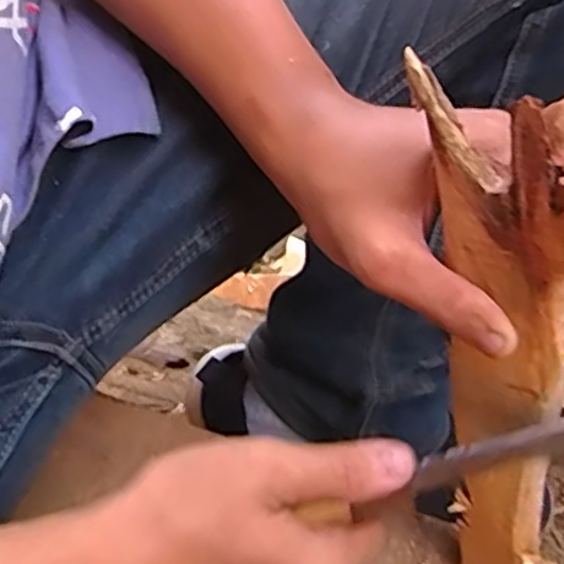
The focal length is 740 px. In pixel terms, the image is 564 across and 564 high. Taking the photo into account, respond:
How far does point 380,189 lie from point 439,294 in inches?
1.68

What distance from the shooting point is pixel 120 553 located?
0.23 metres

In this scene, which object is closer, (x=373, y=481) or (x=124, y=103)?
(x=373, y=481)

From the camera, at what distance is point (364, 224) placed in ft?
0.87

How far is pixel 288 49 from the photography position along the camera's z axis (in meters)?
0.28

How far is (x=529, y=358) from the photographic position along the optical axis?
269 mm

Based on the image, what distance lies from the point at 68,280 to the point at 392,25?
0.18 metres

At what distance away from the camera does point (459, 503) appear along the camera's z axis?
347 mm

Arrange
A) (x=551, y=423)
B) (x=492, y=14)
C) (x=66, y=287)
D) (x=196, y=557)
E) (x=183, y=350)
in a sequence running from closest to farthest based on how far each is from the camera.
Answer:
1. (x=196, y=557)
2. (x=551, y=423)
3. (x=66, y=287)
4. (x=492, y=14)
5. (x=183, y=350)

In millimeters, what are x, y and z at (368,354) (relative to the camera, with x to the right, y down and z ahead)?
(53, 44, 455)

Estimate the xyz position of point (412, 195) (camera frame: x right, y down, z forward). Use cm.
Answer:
(4.7, -3.1, 26.2)

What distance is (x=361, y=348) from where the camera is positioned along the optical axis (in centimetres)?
45.6

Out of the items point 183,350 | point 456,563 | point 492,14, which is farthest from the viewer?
point 183,350

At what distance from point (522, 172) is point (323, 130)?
0.268 ft

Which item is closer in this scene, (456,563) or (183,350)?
(456,563)

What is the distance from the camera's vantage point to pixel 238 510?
0.25 meters

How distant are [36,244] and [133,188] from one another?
0.05 meters

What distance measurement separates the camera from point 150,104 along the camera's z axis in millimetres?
305

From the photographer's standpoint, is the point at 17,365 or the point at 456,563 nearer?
the point at 17,365

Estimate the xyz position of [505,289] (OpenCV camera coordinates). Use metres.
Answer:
(0.078, 0.003, 0.257)

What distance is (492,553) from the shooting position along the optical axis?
1.164 ft

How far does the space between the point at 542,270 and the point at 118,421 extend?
0.897 ft

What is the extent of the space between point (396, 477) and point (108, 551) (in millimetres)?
100
